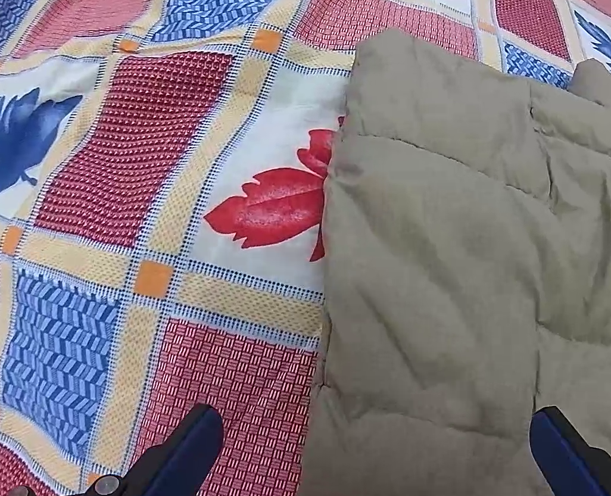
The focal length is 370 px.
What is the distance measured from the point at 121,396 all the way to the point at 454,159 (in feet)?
0.68

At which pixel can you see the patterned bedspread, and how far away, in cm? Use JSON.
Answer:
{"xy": [73, 228], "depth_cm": 19.3}

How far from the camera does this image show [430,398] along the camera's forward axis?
13.6 centimetres

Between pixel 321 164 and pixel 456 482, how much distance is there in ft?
0.60

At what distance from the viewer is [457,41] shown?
25.8 cm

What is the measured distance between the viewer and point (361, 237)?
0.480 ft

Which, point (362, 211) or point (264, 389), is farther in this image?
point (264, 389)

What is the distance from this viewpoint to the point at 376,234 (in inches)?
5.77

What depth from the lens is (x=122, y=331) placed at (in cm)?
18.0

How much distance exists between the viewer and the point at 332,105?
0.23 metres

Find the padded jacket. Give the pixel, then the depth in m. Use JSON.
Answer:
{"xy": [538, 275], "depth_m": 0.150}

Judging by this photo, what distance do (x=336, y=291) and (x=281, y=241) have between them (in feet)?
0.21

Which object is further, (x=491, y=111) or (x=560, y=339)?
(x=491, y=111)

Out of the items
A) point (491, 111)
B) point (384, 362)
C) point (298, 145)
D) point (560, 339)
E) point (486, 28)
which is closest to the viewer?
point (384, 362)

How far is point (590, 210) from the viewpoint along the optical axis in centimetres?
15.5

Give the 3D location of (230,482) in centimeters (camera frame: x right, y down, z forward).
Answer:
(-4.3, 11.6, 15.8)

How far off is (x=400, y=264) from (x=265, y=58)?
172mm

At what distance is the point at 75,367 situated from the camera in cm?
17.5

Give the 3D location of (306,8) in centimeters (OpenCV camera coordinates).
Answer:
(-0.9, -18.6, 24.2)
